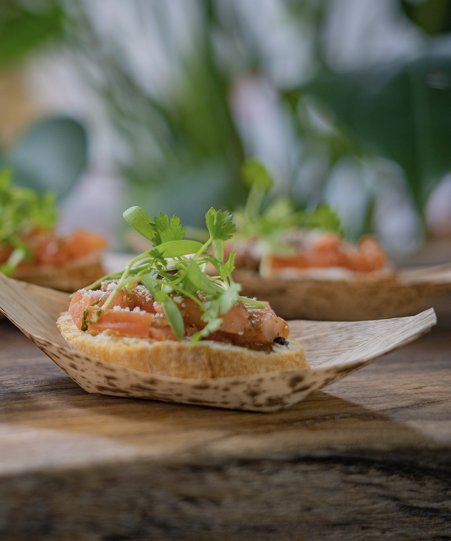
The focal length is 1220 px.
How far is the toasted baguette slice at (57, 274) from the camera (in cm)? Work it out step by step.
Opposite edges: (11, 277), (101, 263)
Actual size ≈ 3.0 cm
Size in pixels = √((101 - 11)² + (277 - 263)²) = 91 px
Distance = focal length × actual size / size in pixels = 1220 × 3.0 / 91 = 40.2 cm
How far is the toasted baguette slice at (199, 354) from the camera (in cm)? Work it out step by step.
Opposite edges: (64, 337), (308, 367)
Actual size ≈ 6.0 cm
Size in pixels = √((308 - 64)² + (367 - 337)²) = 246 px
Distance = focal length × actual size / size in pixels = 1220 × 6.0 / 246 = 29.8 cm
